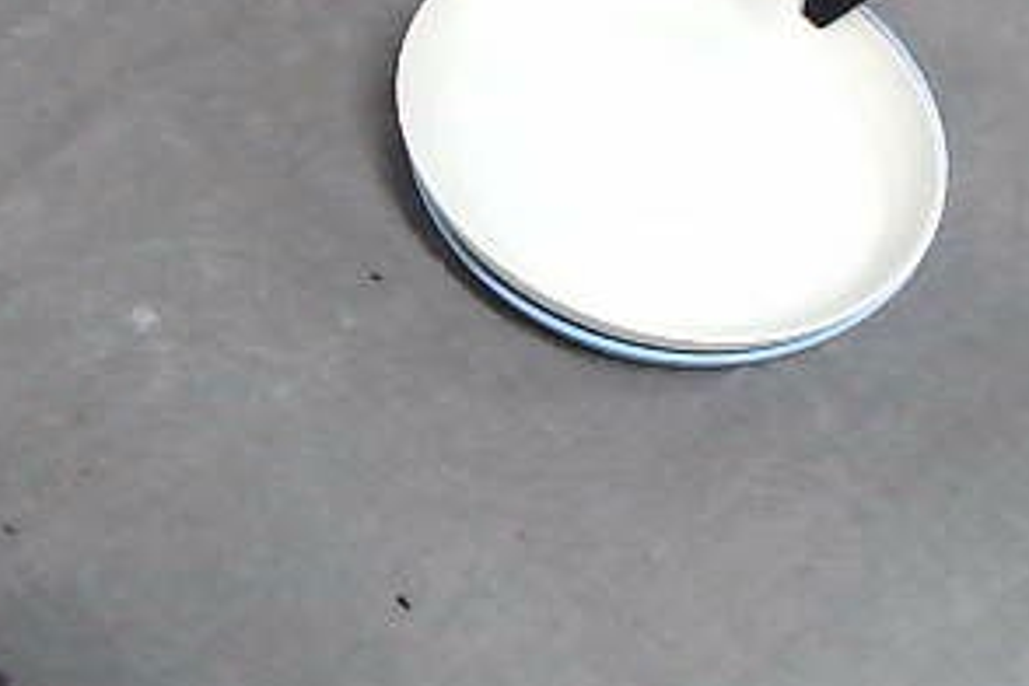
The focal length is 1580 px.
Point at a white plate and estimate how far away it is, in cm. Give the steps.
Pixel: (694, 169)
Edge pixels: (396, 75), (942, 201)
Size in the image = sqrt((942 - 396)^2 + (201 - 75)^2) = 560 px
Physical size: about 20.2 cm
Depth = focal length * physical size / size in the image = 1580 * 20.2 / 560 = 57.0 cm
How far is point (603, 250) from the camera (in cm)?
55.9
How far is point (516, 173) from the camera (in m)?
0.57
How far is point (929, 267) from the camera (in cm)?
58.9
